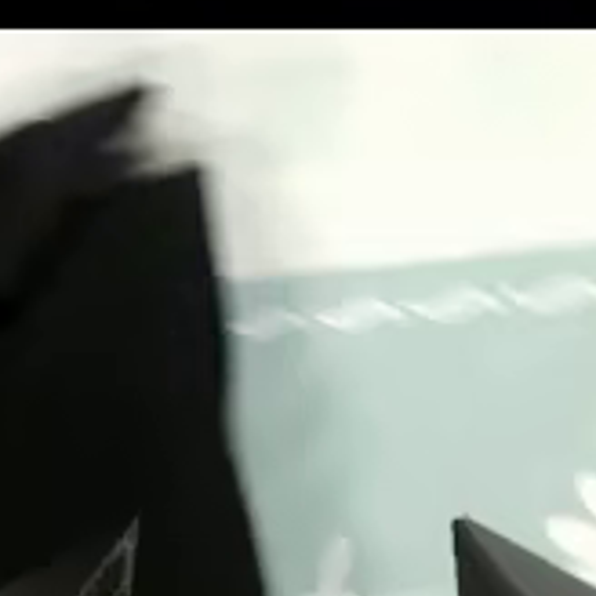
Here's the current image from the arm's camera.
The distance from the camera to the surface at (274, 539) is 34 cm.
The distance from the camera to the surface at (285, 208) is 34 cm.
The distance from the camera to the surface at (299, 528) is 34 cm.
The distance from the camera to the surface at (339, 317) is 33 cm.
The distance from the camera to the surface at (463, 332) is 32 cm.
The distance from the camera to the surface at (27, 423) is 32 cm.
